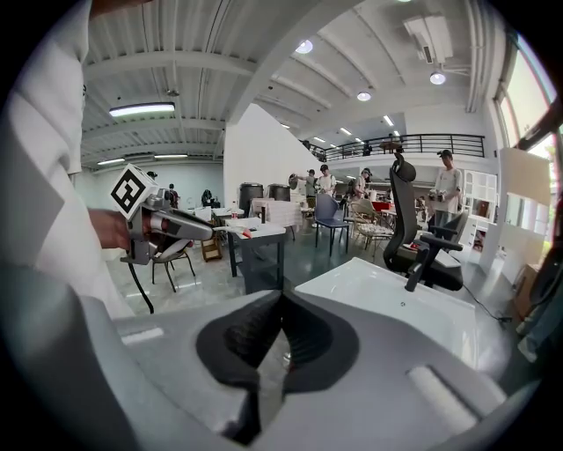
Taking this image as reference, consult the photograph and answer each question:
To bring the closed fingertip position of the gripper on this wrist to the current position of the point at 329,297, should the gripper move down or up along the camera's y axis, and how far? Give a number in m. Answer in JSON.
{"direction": "down", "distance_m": 0.188}

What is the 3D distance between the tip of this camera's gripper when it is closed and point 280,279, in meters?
1.298

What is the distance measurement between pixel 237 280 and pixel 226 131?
2928 millimetres

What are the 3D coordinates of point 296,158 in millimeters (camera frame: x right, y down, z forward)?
(457, -2349, 4366)

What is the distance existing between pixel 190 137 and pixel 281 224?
13.351 feet

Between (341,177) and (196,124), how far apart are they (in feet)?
22.265

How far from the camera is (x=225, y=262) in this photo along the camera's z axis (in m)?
2.085

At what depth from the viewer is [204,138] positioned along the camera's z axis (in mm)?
3462

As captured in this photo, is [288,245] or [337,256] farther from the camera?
[288,245]

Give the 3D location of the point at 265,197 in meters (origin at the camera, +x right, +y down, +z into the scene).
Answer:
(-0.524, -0.803, 3.845)

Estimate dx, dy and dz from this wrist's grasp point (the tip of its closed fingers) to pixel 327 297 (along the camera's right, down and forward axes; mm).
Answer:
(156, 188, 293)

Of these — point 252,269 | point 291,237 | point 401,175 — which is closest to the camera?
point 401,175

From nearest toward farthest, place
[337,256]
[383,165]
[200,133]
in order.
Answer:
[337,256]
[200,133]
[383,165]

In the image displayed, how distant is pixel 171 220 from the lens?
17.7 centimetres

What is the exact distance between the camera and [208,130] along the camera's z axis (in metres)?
2.982

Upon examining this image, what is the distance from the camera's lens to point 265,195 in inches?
150.29

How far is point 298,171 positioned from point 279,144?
1.166 m

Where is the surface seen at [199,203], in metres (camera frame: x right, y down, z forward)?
(-3.511, -0.921, 5.001)

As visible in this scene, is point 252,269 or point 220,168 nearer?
point 252,269

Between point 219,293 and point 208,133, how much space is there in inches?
164.01

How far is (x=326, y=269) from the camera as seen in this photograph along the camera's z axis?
141.2 cm

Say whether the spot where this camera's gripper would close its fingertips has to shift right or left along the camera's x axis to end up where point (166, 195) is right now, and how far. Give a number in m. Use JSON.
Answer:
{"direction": "left", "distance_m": 0.207}

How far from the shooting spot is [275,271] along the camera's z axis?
1590 millimetres

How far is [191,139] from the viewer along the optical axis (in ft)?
10.892

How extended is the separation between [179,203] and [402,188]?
20.803ft

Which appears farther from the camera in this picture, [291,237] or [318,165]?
[318,165]

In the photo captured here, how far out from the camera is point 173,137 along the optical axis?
117.81 inches
